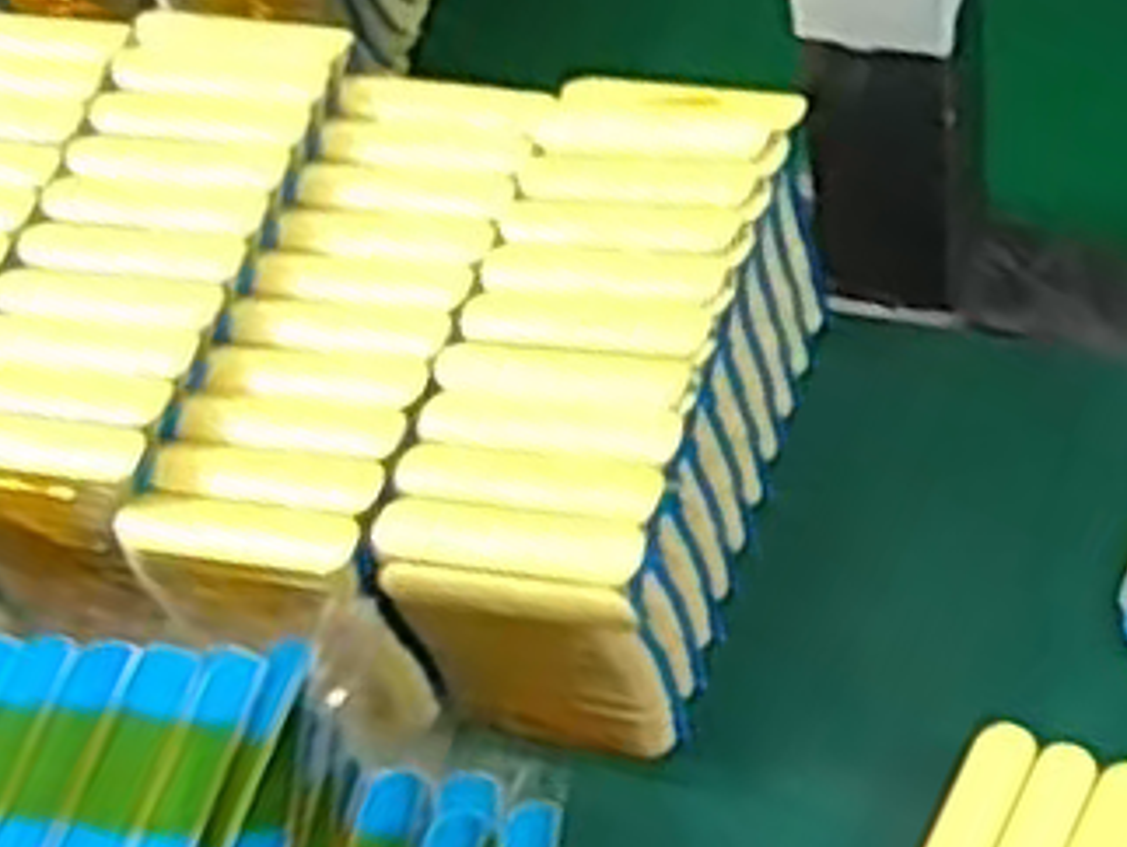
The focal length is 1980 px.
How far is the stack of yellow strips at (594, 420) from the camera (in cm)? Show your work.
Edge pixels: (719, 88), (495, 733)
Physical span ≈ 17.5 cm
Span in the image = √((719 − 495)² + (733 − 88)²) = 683 px
Distance = focal length × physical span ÷ span in the image = 1980 × 17.5 ÷ 683 = 50.7 cm
